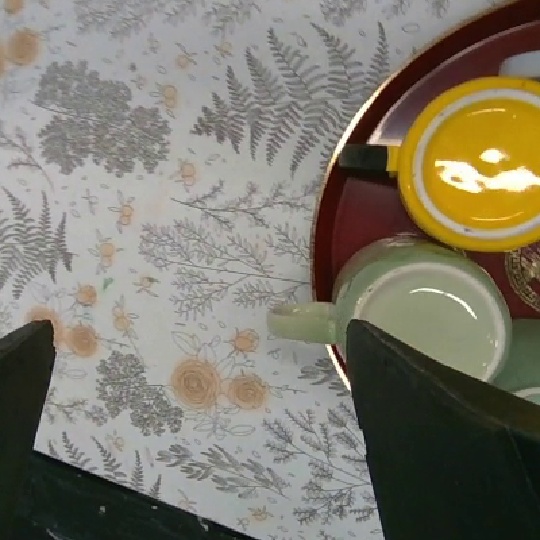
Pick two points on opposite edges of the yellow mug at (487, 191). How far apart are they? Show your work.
Physical size ~ 8.0 cm
Edge pixels: (437, 97), (517, 247)
Size in pixels = sqrt((517 - 437)**2 + (247 - 97)**2) = 170 px
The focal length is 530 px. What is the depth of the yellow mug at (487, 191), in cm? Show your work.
Depth = focal length * physical size / size in pixels = 530 * 8.0 / 170 = 24.9 cm
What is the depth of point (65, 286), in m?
0.449
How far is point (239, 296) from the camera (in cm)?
39.3
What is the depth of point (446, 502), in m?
0.087
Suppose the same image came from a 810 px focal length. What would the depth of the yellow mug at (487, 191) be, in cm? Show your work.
Depth = focal length * physical size / size in pixels = 810 * 8.0 / 170 = 38.1 cm
